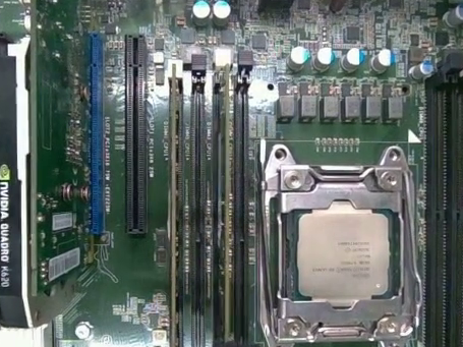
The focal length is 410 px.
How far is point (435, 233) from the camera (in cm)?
19.3
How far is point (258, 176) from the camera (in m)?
0.19
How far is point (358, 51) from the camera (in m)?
0.19
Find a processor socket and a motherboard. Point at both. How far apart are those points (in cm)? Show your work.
Processor socket: at (341, 252), depth ≈ 18.8 cm
Motherboard: at (122, 294), depth ≈ 19.0 cm
Offset in the image plane ≈ 10.4 cm
Depth offset = 19.0 - 18.8 = 0.2 cm
Total distance = sqrt(offset in the image plane^2 + depth offset^2) = sqrt(10.4^2 + 0.2^2) = 10.4 cm
